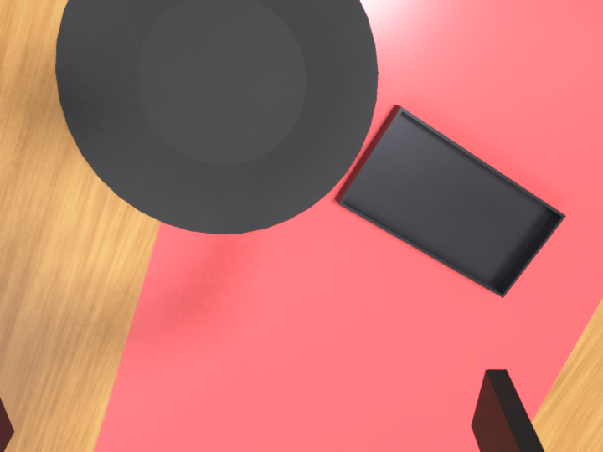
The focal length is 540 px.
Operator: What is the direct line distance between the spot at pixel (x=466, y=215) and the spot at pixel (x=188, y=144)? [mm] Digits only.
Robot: 162
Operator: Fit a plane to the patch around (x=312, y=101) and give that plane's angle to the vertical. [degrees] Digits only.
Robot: 61
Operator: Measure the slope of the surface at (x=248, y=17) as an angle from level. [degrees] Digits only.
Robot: 0
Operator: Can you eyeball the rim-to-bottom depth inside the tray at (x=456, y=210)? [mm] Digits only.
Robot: 9
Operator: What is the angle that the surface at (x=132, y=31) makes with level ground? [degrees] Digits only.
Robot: 29
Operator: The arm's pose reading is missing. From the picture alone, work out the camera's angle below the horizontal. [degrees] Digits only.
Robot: 68
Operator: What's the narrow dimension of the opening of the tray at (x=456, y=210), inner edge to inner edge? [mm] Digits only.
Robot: 57
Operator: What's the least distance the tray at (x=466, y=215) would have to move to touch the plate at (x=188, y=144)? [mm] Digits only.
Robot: 14
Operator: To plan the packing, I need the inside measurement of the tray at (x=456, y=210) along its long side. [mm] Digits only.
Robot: 118
